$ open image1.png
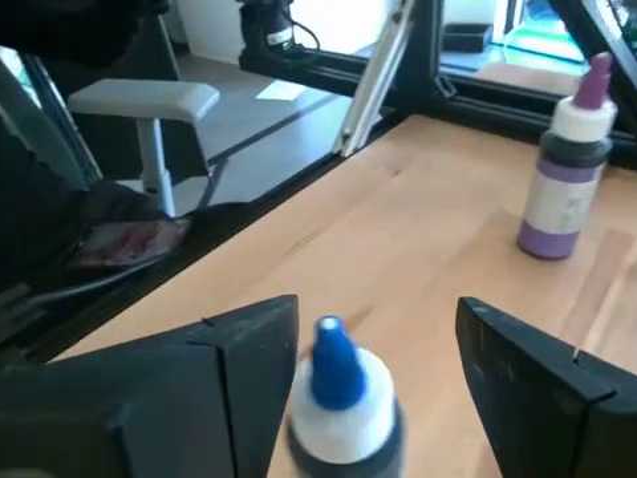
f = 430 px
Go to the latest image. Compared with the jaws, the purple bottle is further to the right in the image.
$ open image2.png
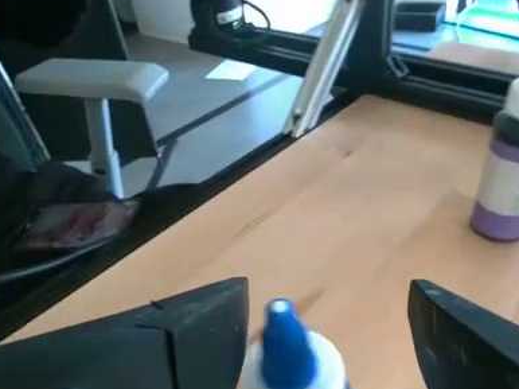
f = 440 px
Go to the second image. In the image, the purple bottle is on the right.
